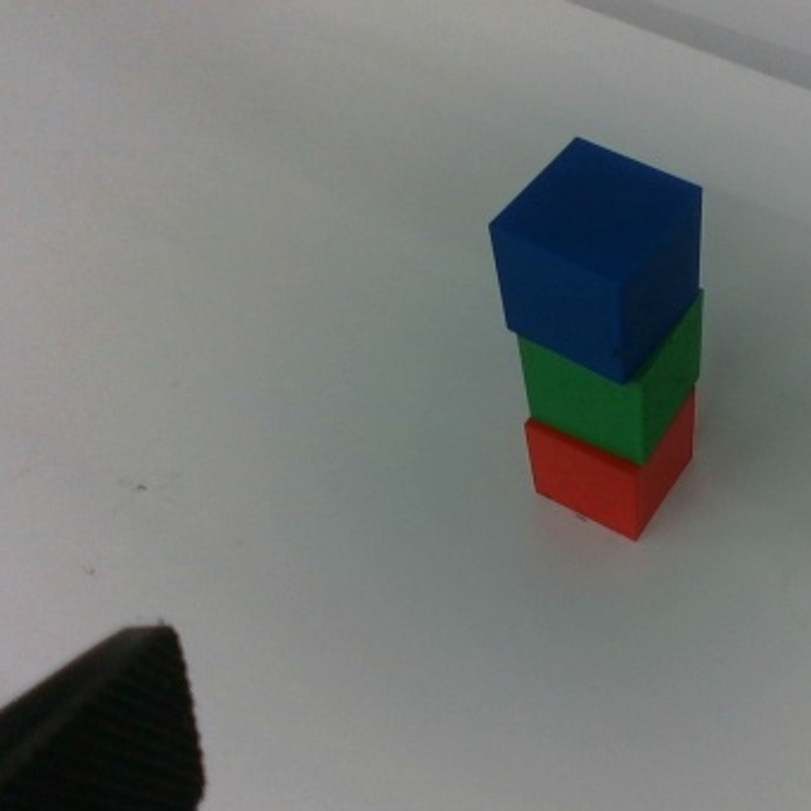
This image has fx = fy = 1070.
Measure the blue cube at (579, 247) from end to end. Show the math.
Real span ≈ 7.4 cm
Edge pixels: (504, 211), (692, 301)
Span in pixels = √((692 − 504)² + (301 − 211)²) = 208 px
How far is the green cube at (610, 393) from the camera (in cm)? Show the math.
Real span ≈ 6.5 cm
Edge pixels: (533, 412), (699, 372)
Span in pixels = √((699 − 533)² + (412 − 372)²) = 171 px
Distance from the camera = focal length × real span / span in pixels = 1070 × 6.5 / 171 = 40.7 cm
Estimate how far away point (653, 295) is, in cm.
34.9
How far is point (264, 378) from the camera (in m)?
0.498
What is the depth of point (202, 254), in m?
0.545
